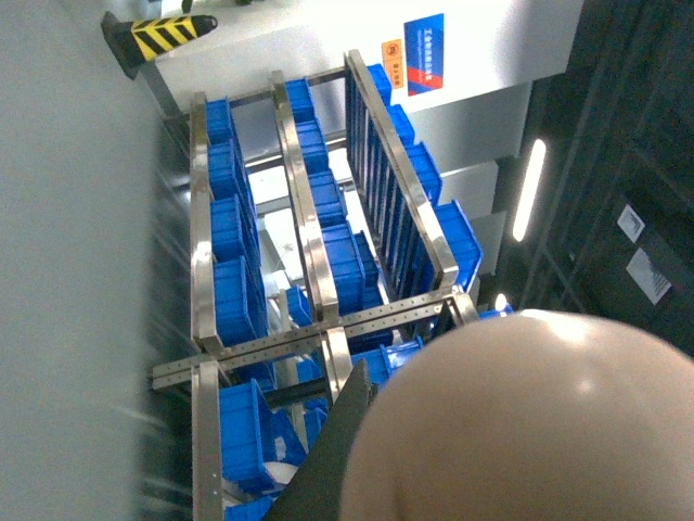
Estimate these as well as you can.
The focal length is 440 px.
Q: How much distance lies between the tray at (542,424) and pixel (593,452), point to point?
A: 0.7 centimeters
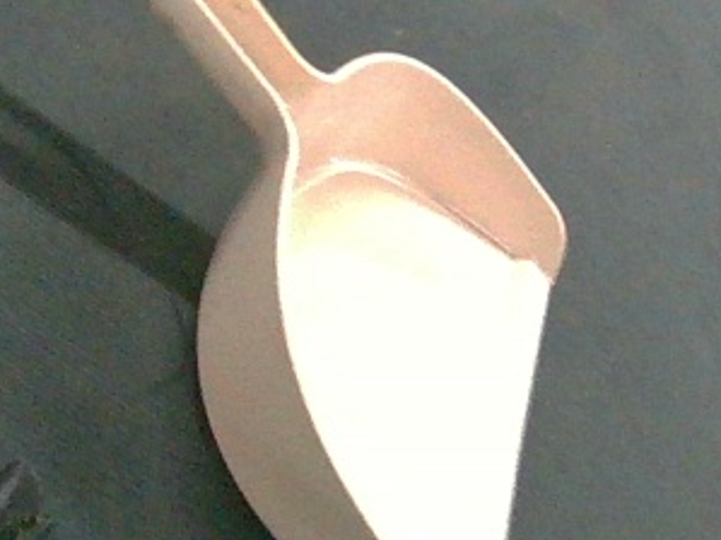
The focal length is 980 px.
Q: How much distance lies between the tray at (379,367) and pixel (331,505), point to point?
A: 10.6 centimeters
